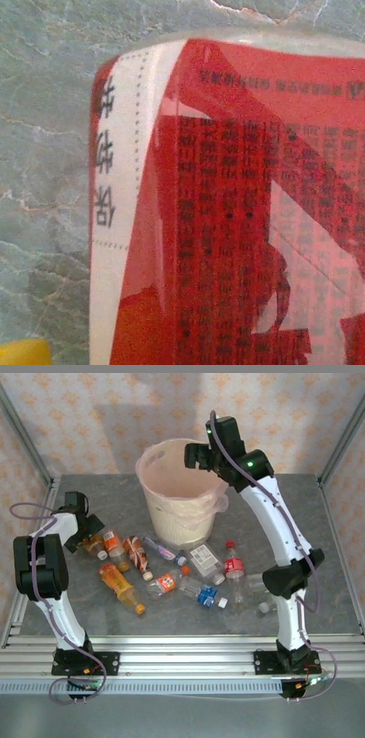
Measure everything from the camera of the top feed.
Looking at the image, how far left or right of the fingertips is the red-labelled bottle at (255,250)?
Right by 0.4 centimeters.
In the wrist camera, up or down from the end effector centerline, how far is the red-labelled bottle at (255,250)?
Up by 4.3 centimeters.
